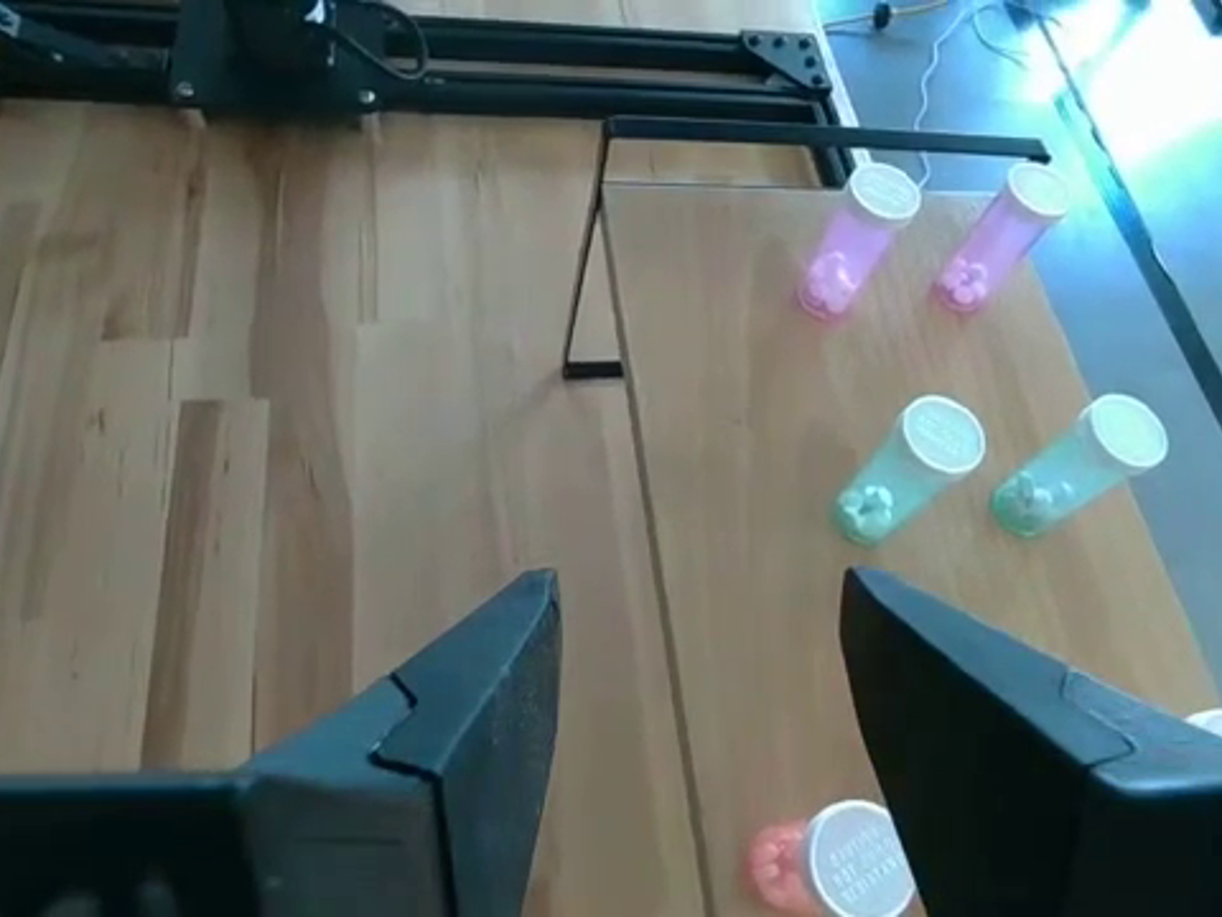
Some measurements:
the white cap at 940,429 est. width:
2.7 centimetres
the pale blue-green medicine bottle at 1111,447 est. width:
2.3 centimetres
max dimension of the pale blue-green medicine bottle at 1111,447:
6.4 centimetres
